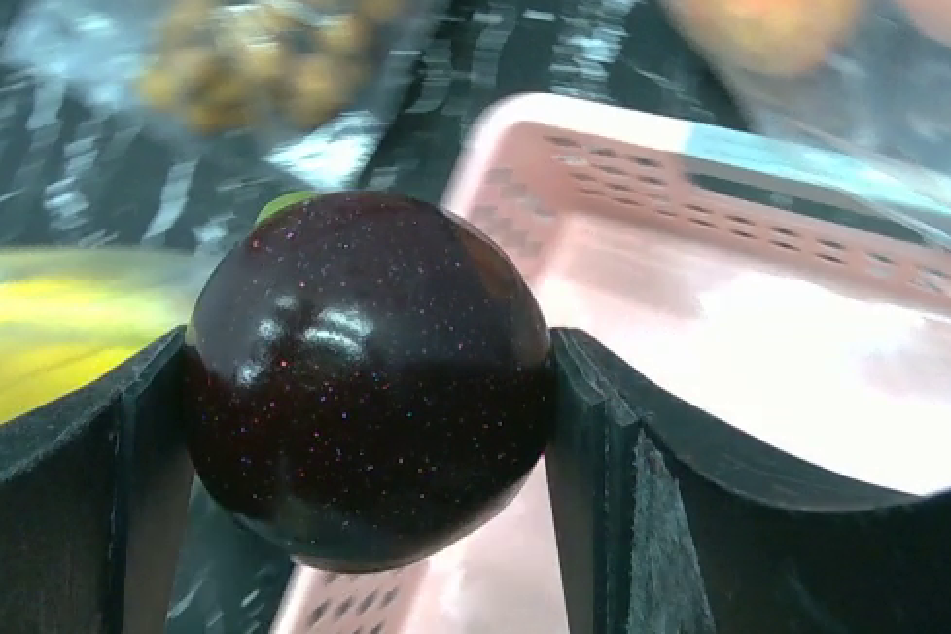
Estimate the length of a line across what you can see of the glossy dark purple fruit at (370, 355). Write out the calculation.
True span ≈ 5.8 cm
Edges: (370, 191), (370, 570)
Span in the image = 570 - 191 = 379 px
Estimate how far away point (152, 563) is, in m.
0.10
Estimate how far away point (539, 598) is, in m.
0.29
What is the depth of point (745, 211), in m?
0.25
